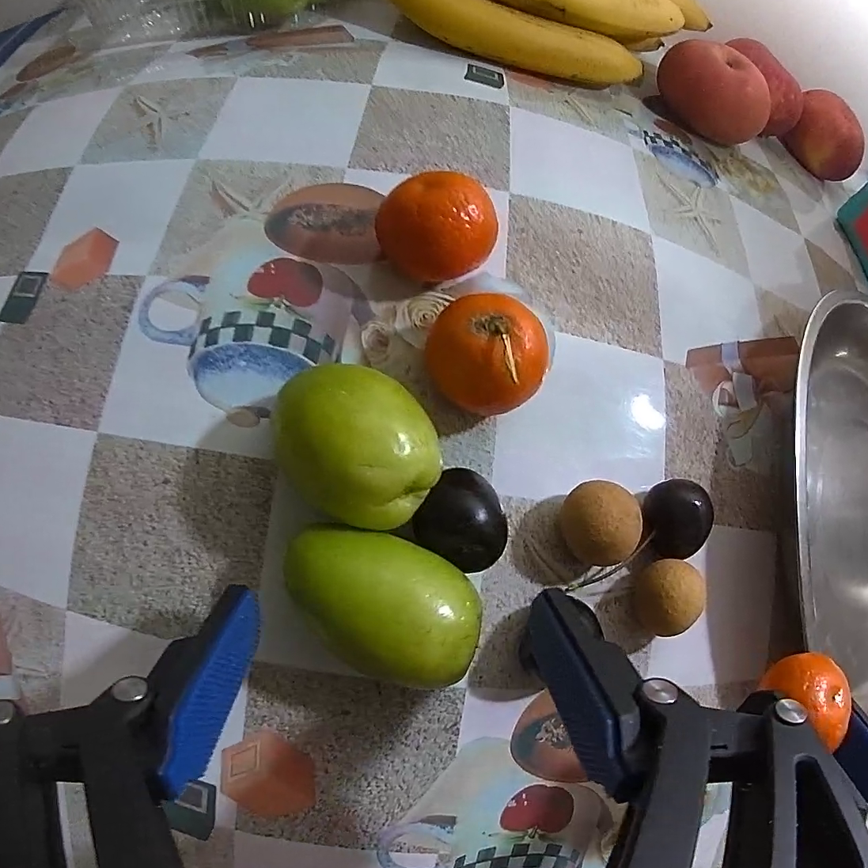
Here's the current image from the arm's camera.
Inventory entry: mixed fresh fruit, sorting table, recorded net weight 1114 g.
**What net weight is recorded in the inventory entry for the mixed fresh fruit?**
The recorded net weight of the mixed fresh fruit is 1114 g.

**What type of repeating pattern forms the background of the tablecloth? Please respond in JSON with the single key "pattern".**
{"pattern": "checkered"}

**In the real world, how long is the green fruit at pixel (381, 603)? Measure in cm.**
5.3 cm.

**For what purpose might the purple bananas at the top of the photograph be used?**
The bananas at the top of the photograph are yellow rather than purple, and they might be eaten.

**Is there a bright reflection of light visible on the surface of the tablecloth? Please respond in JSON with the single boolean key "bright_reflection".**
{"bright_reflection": true}

